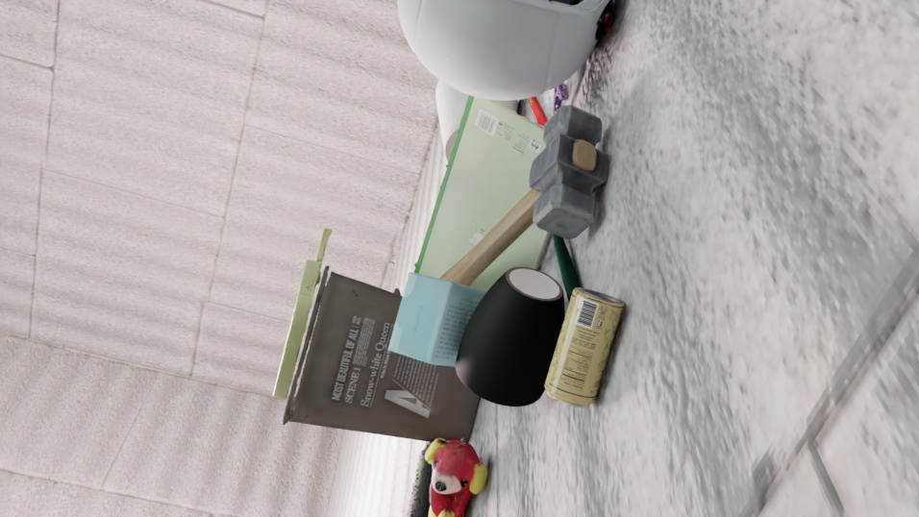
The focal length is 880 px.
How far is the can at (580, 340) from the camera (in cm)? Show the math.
Edges: (600, 293), (566, 402)
True size: about 8.3 cm
Size in pixels = sqrt((600 - 566)^2 + (402 - 293)^2) = 114 px
Depth = focal length * true size / size in pixels = 880 * 8.3 / 114 = 64.1 cm
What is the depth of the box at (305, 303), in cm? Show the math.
Edges: (324, 228), (281, 399)
True size: about 22.3 cm
Size in pixels = sqrt((324 - 281)^2 + (399 - 228)^2) = 176 px
Depth = focal length * true size / size in pixels = 880 * 22.3 / 176 = 111.5 cm
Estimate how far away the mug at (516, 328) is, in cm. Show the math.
Edges: (530, 268), (494, 403)
True size: about 12.3 cm
Size in pixels = sqrt((530 - 494)^2 + (403 - 268)^2) = 140 px
Depth = focal length * true size / size in pixels = 880 * 12.3 / 140 = 77.3 cm
